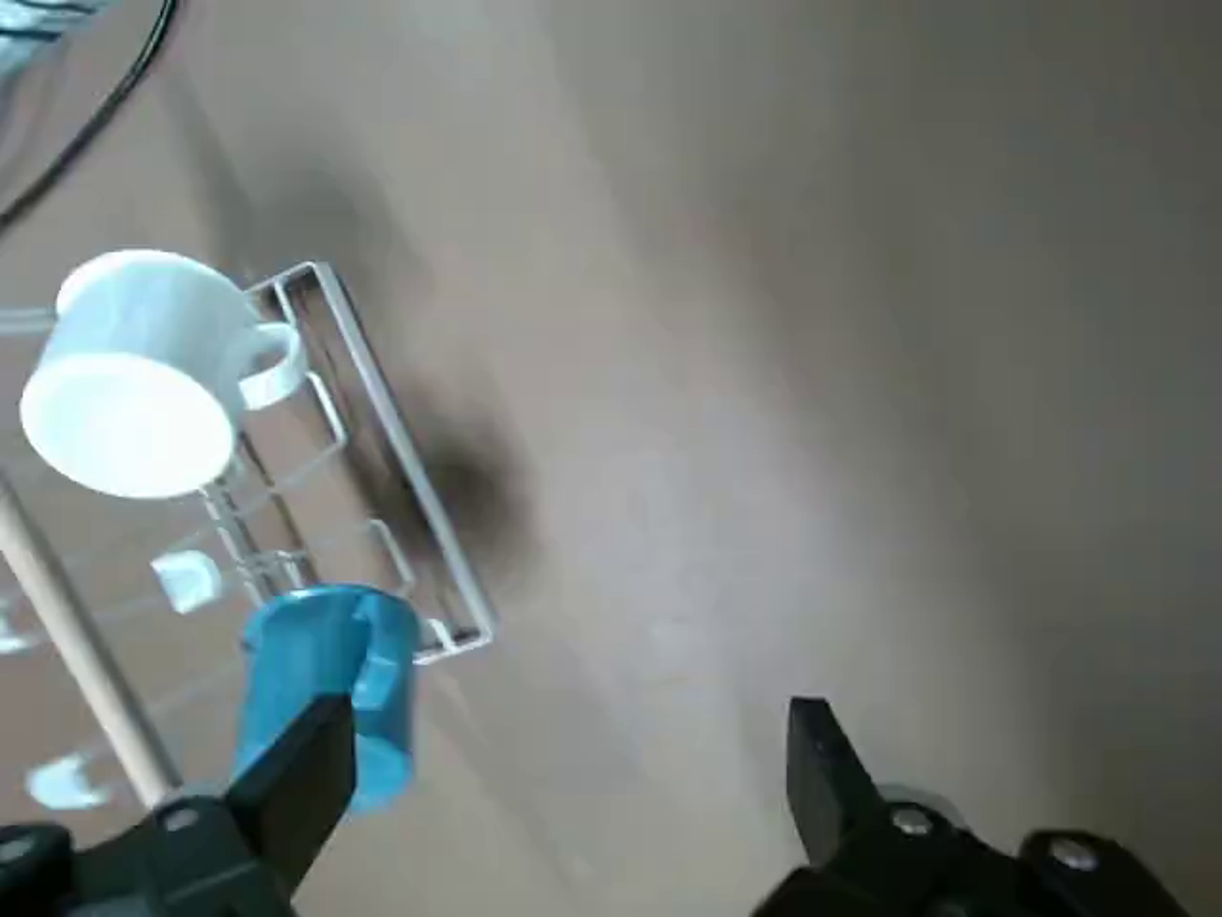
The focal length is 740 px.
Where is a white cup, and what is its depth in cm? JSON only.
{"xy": [142, 386], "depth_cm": 25.5}
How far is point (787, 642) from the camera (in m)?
0.404
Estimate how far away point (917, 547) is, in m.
0.379
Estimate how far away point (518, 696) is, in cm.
44.3
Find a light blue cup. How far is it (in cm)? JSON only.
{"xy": [316, 640], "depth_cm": 28.9}
